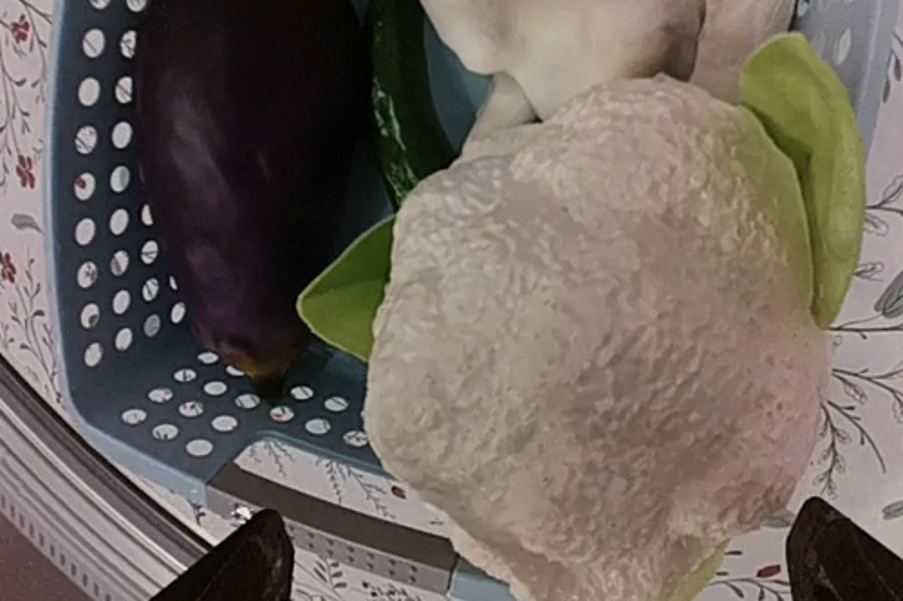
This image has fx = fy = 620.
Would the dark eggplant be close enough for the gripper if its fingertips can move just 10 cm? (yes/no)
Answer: no
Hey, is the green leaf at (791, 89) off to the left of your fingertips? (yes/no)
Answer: no
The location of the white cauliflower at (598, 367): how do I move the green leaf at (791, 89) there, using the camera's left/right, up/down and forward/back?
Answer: 3.4 cm to the left, 4.6 cm down, 0.1 cm back
